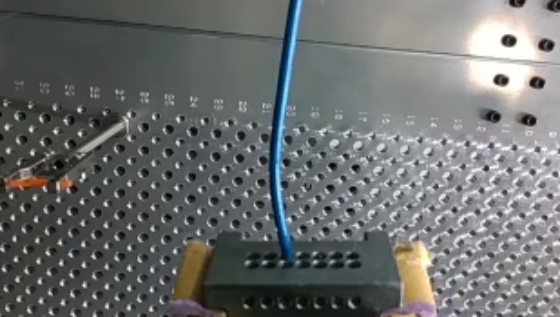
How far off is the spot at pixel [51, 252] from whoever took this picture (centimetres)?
~49.3 cm

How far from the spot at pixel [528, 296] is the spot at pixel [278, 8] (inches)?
~13.4 in

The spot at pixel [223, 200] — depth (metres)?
~0.474 m

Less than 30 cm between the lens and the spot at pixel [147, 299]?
No

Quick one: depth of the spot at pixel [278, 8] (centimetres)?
~43.0 cm

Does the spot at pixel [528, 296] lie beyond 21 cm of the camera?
Yes

